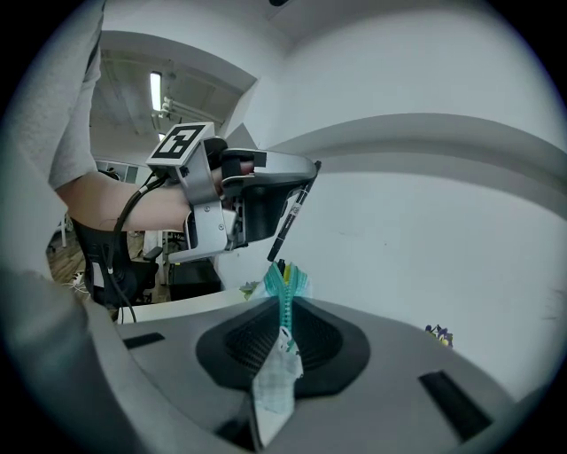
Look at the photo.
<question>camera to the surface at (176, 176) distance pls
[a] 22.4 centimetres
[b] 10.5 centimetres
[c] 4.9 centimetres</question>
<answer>b</answer>
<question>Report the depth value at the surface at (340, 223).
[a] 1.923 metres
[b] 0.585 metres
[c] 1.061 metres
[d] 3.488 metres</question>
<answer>b</answer>
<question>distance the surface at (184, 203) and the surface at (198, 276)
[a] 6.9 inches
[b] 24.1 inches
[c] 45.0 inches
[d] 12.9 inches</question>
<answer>c</answer>
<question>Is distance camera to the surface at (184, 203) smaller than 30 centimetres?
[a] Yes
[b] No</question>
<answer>a</answer>
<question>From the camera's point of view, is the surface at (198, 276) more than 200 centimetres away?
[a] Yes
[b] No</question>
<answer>b</answer>
